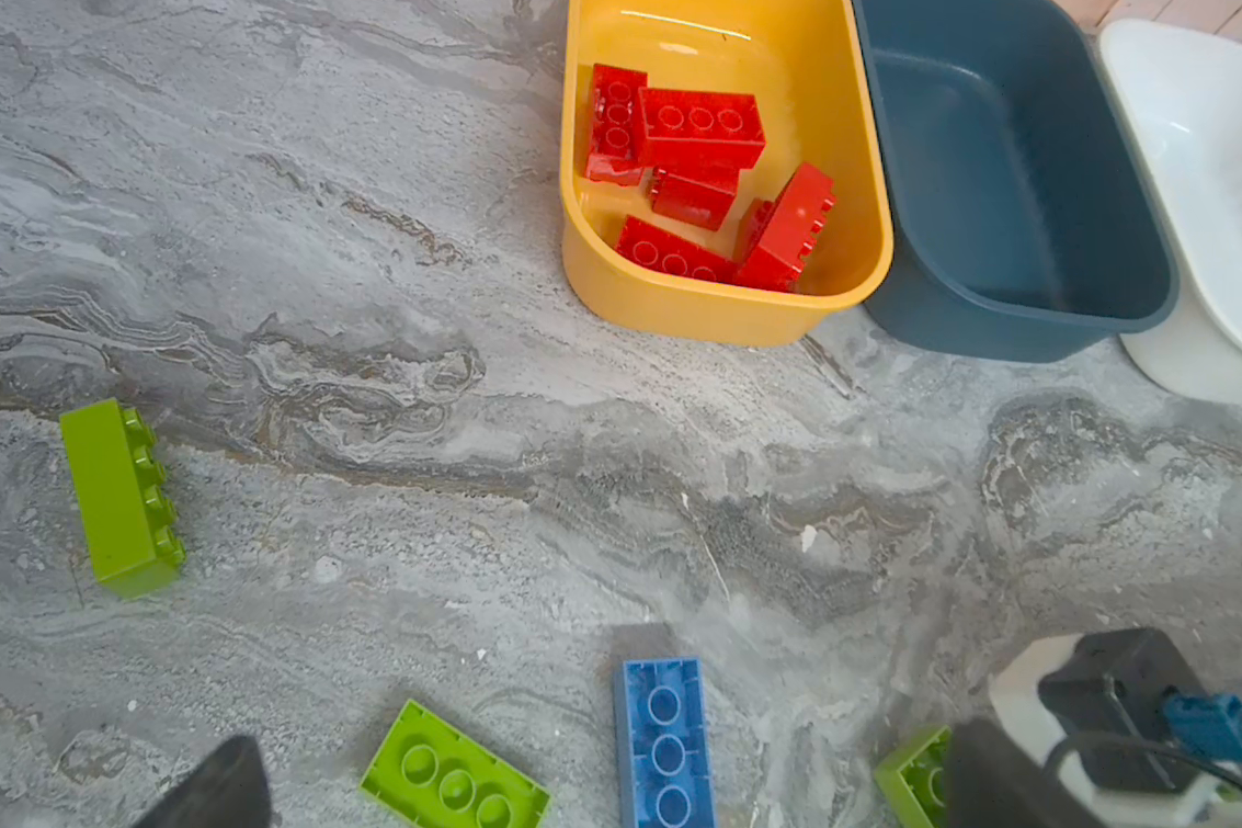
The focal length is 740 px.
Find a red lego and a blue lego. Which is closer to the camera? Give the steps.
Red lego: at (777, 234), depth ≈ 35.0 cm
Blue lego: at (668, 796), depth ≈ 27.6 cm
Compare the depths: 27.6 < 35.0
Closer: blue lego
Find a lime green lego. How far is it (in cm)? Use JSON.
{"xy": [127, 512], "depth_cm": 26.5}
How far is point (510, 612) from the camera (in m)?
0.308
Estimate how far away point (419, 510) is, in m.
0.318
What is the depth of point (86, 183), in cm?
35.1
